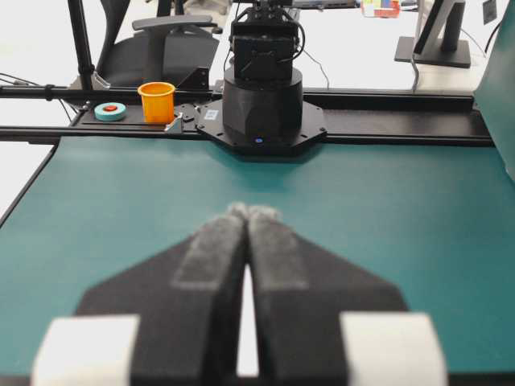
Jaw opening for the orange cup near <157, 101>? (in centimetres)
Around 5.4 cm, I'd say.
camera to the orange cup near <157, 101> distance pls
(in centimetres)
Looks like 87.2 cm.
